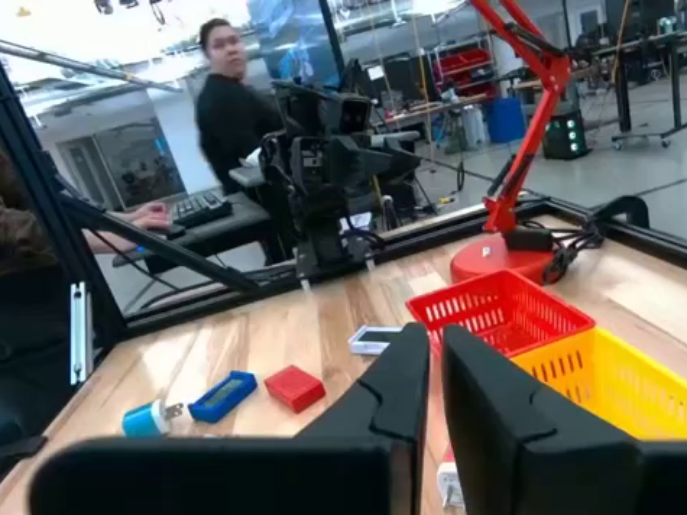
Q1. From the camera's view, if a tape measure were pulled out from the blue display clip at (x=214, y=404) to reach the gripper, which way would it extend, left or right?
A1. right

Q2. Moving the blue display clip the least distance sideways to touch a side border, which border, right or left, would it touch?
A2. left

